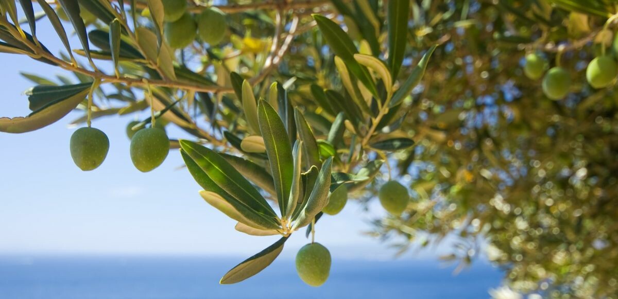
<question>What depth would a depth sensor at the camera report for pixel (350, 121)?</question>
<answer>Roughly 384 mm</answer>
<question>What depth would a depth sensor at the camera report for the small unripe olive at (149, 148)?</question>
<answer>Roughly 327 mm</answer>
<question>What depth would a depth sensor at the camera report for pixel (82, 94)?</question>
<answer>Roughly 328 mm</answer>
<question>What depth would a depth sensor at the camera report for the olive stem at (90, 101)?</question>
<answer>Roughly 329 mm</answer>
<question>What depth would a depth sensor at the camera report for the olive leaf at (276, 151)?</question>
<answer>Roughly 295 mm</answer>
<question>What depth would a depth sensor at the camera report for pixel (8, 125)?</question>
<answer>Roughly 314 mm</answer>
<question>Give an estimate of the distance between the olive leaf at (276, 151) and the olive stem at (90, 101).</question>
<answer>Roughly 96 mm</answer>
